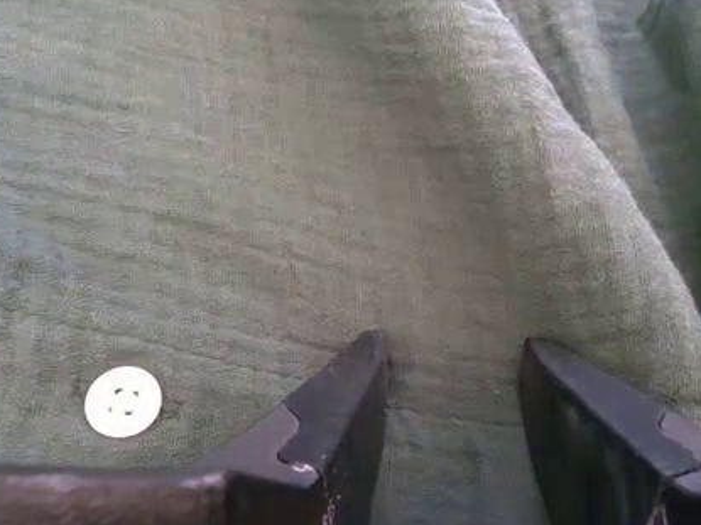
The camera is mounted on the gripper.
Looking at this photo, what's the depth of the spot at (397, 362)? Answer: Approx. 10.8 cm
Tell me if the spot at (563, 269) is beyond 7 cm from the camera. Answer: Yes
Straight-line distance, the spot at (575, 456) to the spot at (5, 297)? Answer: Approx. 10.2 cm
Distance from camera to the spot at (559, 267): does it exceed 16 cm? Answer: No
